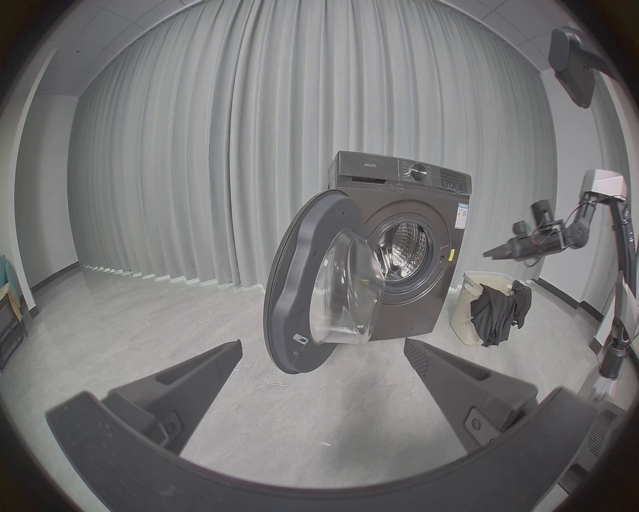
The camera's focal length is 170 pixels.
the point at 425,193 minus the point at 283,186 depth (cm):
-48
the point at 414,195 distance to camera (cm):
57
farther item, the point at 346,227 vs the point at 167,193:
point at 167,193
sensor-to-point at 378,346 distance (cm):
79
